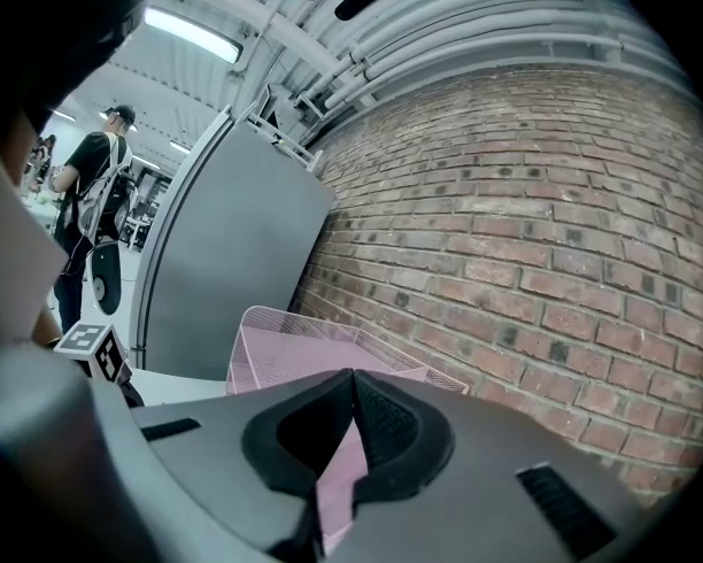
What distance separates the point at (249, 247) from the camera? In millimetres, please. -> 538 mm
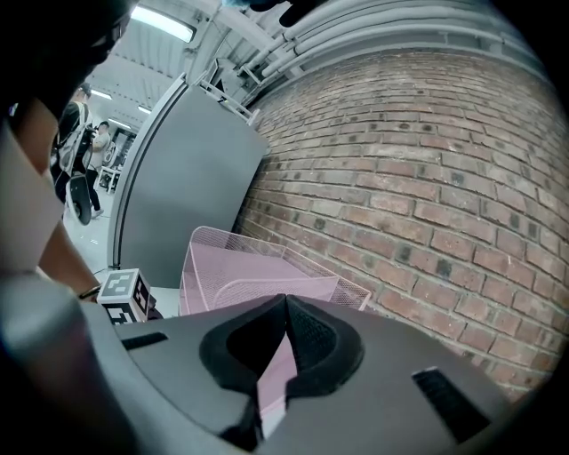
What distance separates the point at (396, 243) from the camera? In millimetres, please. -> 274 mm
